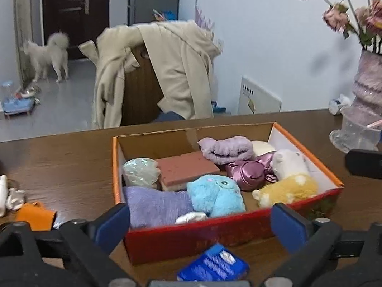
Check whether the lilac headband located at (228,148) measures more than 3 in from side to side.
No
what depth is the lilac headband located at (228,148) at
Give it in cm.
Approx. 47.6 cm
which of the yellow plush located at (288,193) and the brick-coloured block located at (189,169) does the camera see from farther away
The brick-coloured block
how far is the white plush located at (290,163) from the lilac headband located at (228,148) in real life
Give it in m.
Approx. 0.116 m
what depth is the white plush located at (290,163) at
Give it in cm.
Approx. 41.9 cm
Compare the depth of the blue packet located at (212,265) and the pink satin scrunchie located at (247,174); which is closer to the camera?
The blue packet
